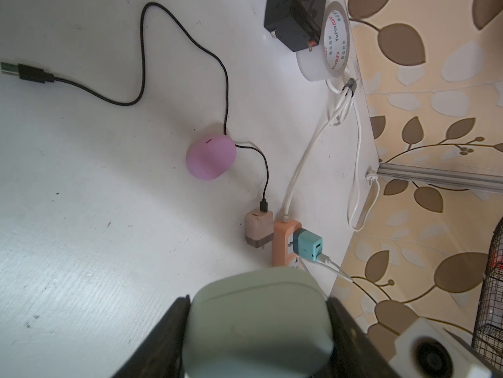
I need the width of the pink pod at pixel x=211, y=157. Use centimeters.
Approx. 5.9 centimeters.
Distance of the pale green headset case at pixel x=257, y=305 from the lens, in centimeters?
Approx. 7.3 centimeters.
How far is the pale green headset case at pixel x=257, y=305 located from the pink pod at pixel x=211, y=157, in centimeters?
Approx. 18.0 centimeters.
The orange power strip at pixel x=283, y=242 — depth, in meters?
Approx. 0.363 meters.
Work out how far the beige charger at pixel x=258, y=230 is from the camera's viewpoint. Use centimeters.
Approx. 31.3 centimeters.
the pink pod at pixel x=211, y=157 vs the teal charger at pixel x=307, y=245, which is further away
The teal charger.
